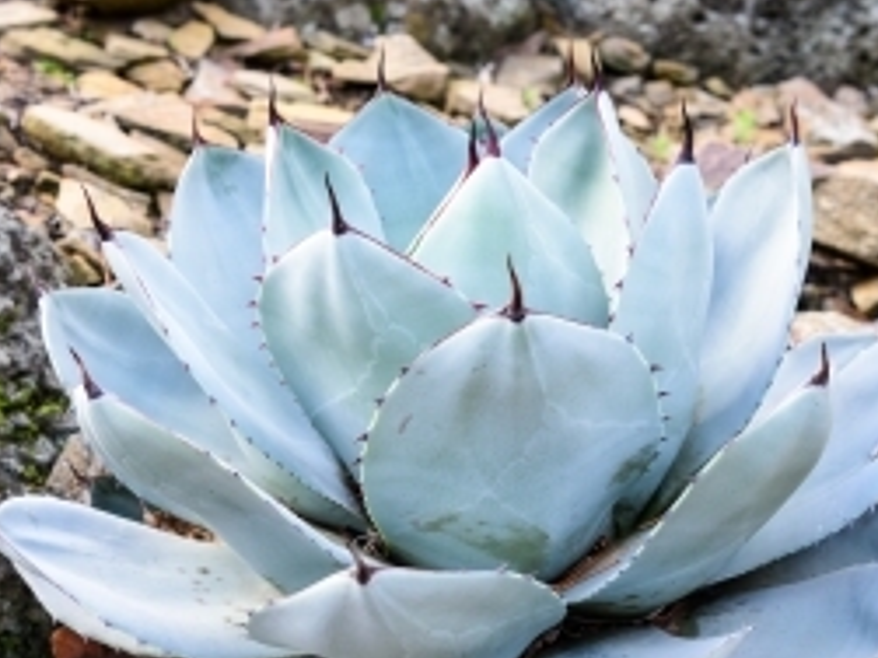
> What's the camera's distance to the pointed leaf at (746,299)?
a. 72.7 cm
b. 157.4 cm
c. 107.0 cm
c. 107.0 cm
